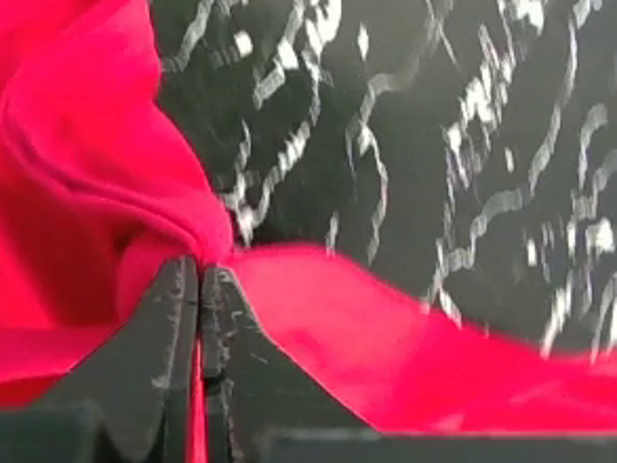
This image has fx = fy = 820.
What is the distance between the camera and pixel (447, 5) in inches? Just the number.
14.9
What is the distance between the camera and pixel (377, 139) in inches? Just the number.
14.2
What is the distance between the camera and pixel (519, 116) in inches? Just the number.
16.1
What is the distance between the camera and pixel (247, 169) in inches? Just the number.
12.8
